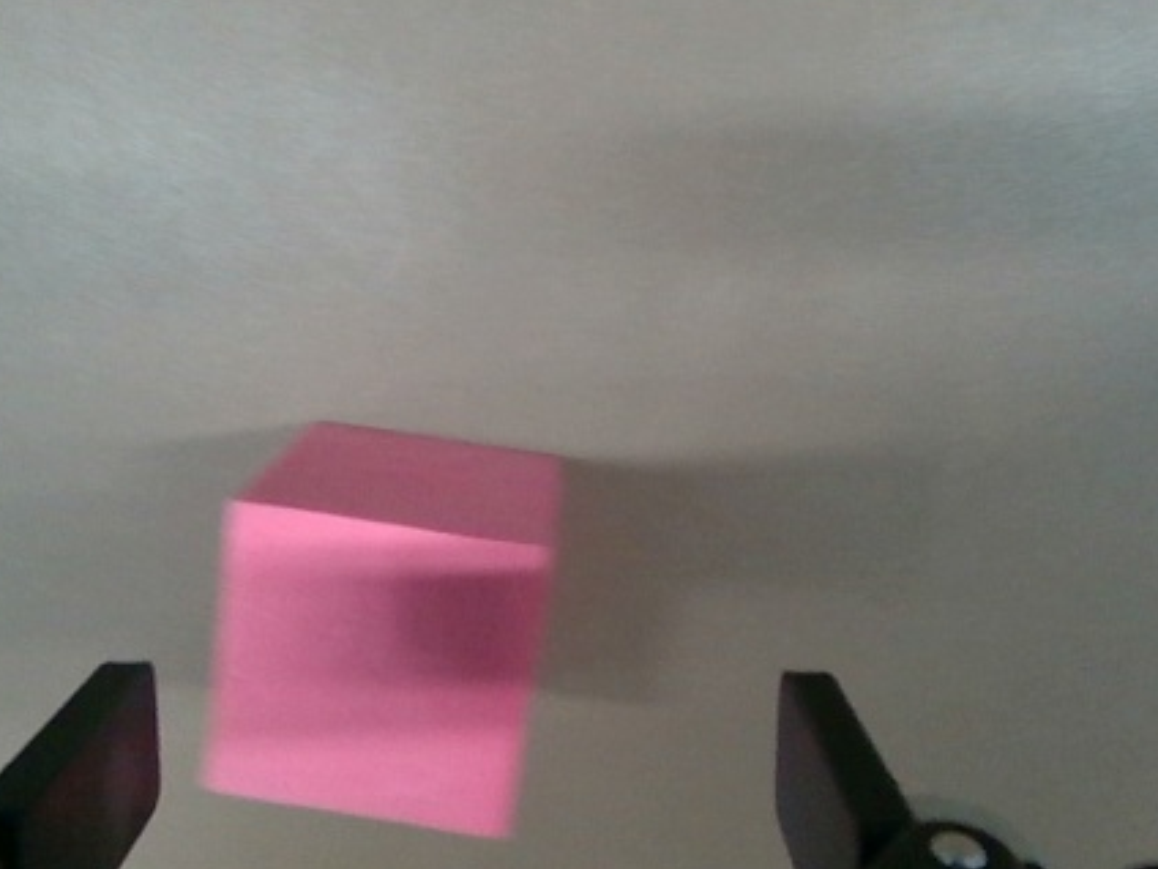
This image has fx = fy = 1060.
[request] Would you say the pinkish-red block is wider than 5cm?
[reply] yes
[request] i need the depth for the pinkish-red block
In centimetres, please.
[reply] The pinkish-red block has a depth from the camera of 19.9cm.
